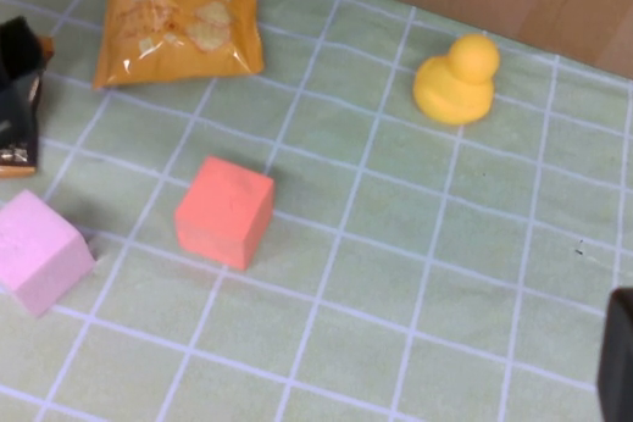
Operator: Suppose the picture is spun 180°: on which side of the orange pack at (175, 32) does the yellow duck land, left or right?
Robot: left
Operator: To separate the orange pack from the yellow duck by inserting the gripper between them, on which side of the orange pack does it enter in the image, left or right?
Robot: right
